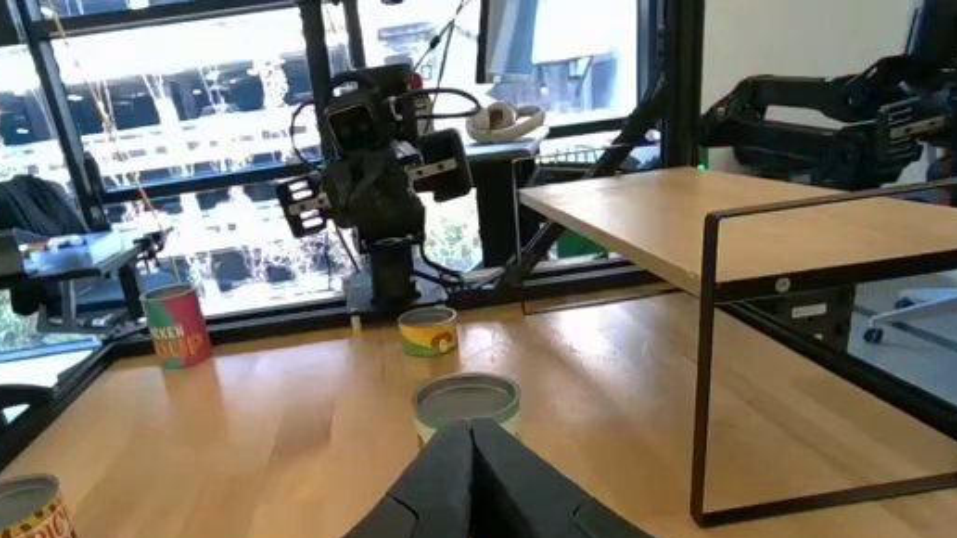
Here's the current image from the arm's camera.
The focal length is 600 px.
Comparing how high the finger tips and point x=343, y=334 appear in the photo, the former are lower.
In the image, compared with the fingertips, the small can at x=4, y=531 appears lower.
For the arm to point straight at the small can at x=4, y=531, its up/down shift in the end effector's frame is 6.3 inches down.
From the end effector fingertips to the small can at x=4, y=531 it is 13.2 inches.
